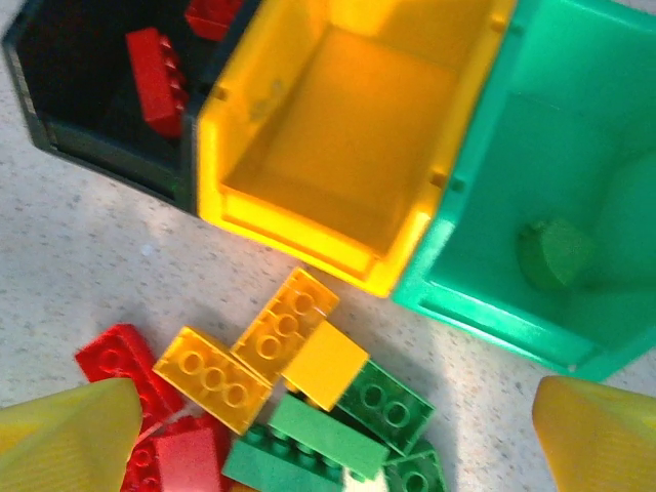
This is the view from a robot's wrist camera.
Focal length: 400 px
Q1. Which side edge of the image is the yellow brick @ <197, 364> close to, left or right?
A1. left

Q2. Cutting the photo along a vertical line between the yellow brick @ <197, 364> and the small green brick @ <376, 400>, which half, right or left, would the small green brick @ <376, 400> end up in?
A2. right

